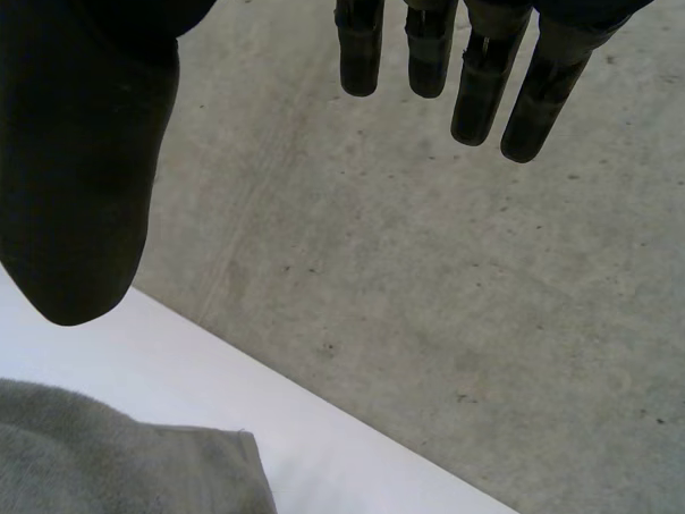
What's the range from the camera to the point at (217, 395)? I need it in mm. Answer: 571
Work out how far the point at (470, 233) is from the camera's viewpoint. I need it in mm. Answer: 619
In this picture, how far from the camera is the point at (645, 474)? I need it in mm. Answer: 590
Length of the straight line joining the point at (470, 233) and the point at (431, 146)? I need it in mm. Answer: 131
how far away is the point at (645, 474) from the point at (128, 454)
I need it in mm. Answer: 633
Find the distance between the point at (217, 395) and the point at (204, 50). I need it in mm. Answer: 514
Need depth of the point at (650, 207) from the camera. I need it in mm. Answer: 567
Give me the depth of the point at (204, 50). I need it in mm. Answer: 686
